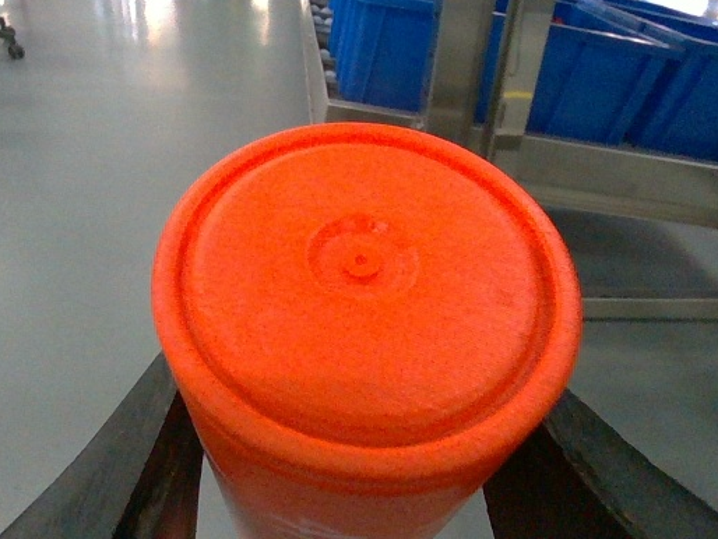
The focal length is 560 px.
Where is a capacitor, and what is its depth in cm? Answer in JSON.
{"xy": [368, 317], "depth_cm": 6.3}
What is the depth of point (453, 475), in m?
0.058
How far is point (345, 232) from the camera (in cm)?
6.6
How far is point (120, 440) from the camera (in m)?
0.068
